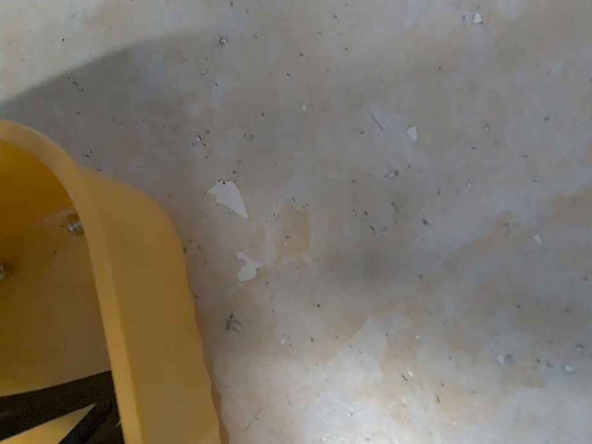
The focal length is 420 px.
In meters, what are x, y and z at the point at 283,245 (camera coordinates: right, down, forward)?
(-0.006, 0.009, 0.170)

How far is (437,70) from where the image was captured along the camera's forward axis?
6.35 inches

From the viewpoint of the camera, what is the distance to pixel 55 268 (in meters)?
0.192

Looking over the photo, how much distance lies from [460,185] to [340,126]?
0.048m

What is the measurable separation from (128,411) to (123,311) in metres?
0.024

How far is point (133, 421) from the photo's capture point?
104 millimetres

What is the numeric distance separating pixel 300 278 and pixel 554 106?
0.104 metres

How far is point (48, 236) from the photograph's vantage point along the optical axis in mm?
193

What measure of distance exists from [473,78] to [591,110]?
39 mm

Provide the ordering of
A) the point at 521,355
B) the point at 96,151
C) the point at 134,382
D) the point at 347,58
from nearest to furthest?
the point at 134,382 < the point at 521,355 < the point at 347,58 < the point at 96,151

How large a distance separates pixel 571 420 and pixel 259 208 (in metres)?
0.130

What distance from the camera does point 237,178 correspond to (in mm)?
176

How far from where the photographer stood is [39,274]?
0.193 metres

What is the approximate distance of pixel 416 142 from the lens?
6.34 inches

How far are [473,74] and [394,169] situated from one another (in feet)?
0.133

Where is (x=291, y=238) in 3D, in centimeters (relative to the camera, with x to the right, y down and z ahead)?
(-0.2, 0.7, 16.9)

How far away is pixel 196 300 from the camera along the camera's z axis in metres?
0.176

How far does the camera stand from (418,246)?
15.8 cm

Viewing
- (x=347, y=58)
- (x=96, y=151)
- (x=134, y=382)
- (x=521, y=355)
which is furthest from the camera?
(x=96, y=151)

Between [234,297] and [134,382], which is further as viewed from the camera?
[234,297]

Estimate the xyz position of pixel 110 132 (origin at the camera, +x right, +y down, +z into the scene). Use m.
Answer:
(-0.086, -0.038, 0.192)

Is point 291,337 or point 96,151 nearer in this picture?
point 291,337

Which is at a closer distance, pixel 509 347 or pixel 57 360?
pixel 509 347
